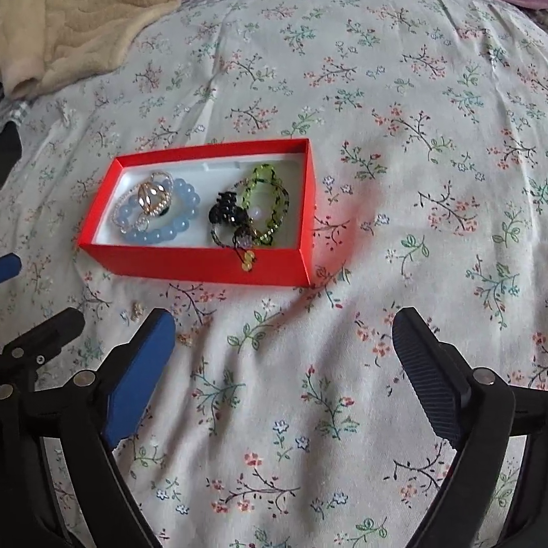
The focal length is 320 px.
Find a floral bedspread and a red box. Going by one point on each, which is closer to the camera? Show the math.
Floral bedspread: at (503, 187), depth: about 23.2 cm
Red box: at (285, 266), depth: about 20.4 cm
Compare the depths: 20.4 < 23.2
Answer: red box
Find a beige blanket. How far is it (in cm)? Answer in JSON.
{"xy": [56, 35], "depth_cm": 51.3}
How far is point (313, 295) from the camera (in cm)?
22.0
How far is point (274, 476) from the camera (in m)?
0.16
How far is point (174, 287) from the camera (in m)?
0.24
